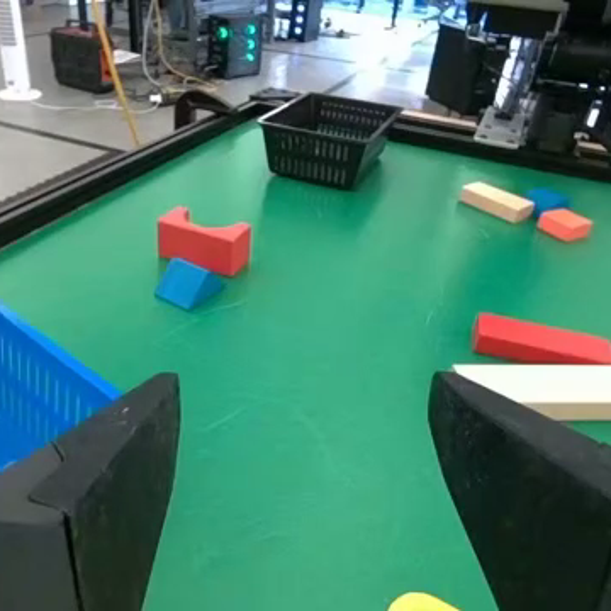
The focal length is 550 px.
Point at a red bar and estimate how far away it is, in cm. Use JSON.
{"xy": [516, 340], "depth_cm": 31.9}
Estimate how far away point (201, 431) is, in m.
0.265
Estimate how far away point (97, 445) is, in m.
0.074
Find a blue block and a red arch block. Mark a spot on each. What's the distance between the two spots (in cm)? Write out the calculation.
Blue block: at (189, 285), depth: about 35.3 cm
Red arch block: at (216, 246), depth: about 37.6 cm
Difference across the image: about 3.2 cm
Depth difference = 37.6 - 35.3 = 2.3 cm
Straight-line distance = sqrt(difference across the image^2 + depth difference^2) = sqrt(3.2^2 + 2.3^2) = 3.9 cm
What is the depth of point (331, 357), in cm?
31.8
